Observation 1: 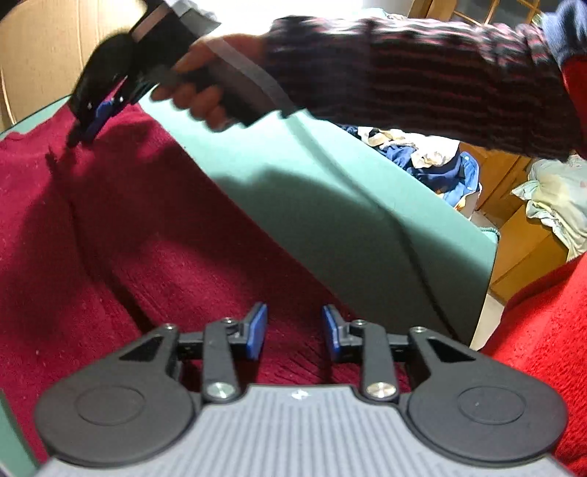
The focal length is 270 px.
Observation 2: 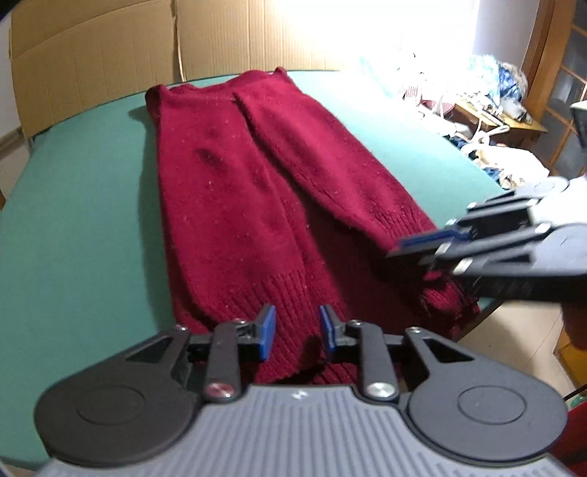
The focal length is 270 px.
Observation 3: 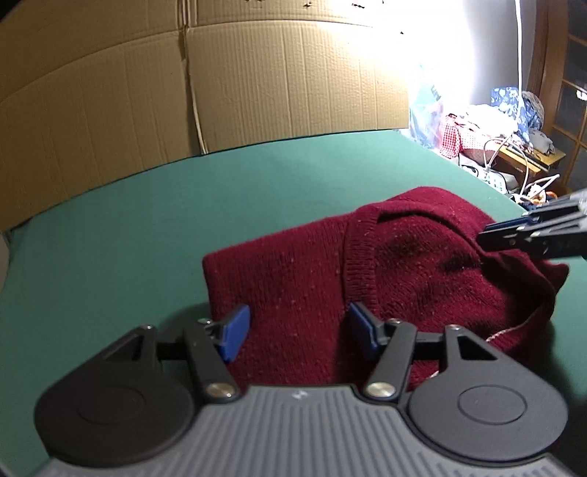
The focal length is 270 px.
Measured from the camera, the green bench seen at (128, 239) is 277 millimeters away.
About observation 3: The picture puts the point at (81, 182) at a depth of 348 millimeters.
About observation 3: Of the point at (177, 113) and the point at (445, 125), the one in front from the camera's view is the point at (177, 113).
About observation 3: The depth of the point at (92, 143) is 328 millimeters.
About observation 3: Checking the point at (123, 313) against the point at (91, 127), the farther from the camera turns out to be the point at (91, 127).
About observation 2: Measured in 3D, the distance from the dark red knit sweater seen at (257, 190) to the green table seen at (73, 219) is 209 millimeters.
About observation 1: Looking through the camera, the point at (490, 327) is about 1033 millimeters away.
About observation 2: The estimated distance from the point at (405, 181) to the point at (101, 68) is 658 millimeters.
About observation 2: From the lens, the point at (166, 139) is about 287 millimeters away.
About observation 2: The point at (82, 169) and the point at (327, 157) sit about 331 millimeters from each other.
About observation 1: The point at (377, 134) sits 473 millimeters from the camera.
